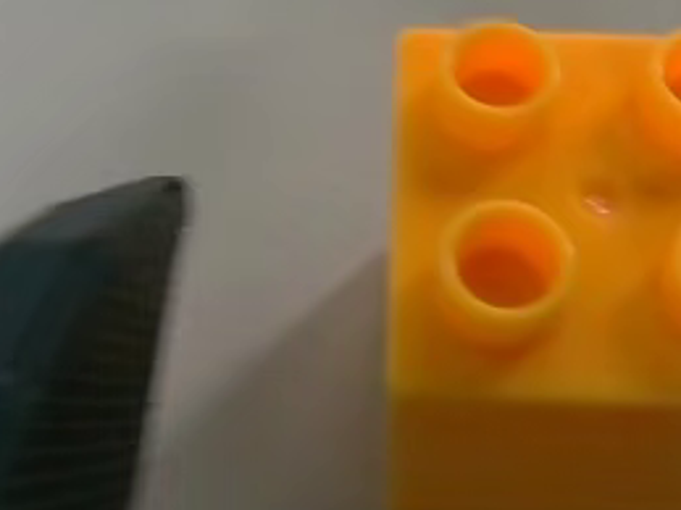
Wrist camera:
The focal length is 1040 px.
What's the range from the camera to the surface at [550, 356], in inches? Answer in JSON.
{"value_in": 3.1}
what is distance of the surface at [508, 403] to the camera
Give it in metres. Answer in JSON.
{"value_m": 0.078}
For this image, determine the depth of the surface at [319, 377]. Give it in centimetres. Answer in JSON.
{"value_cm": 11.1}
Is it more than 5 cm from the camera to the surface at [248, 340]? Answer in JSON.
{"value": true}
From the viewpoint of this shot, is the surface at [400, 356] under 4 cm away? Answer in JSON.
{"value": false}
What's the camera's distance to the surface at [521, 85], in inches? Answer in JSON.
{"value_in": 3.5}
